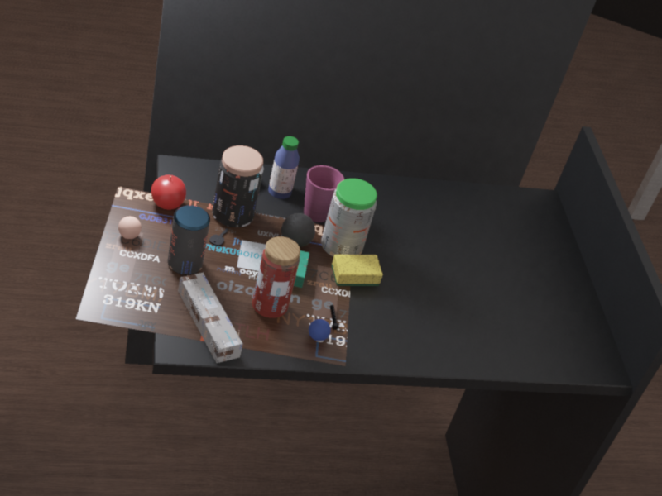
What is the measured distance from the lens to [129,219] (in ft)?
6.630

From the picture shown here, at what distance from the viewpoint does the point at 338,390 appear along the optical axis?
10.171ft

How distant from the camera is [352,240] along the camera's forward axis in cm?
208.0

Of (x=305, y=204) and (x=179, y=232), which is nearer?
(x=179, y=232)

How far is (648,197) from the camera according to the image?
3903 mm

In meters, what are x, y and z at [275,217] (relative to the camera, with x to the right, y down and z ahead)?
(-0.112, -0.061, 2.171)

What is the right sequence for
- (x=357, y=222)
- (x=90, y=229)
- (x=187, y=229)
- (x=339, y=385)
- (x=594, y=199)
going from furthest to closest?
(x=90, y=229) → (x=339, y=385) → (x=594, y=199) → (x=357, y=222) → (x=187, y=229)

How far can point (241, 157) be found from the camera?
6.733ft

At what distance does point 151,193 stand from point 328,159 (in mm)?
596

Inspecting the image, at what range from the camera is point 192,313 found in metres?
1.925

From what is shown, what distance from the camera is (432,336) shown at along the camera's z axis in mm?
2018

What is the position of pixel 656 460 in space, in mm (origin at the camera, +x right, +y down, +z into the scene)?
(950, 619, 3150)

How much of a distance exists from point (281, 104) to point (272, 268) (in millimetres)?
678

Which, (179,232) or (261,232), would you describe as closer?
(179,232)

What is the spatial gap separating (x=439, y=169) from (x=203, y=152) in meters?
0.575

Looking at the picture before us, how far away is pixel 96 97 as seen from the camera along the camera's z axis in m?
3.868

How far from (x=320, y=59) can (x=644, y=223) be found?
200.6 cm
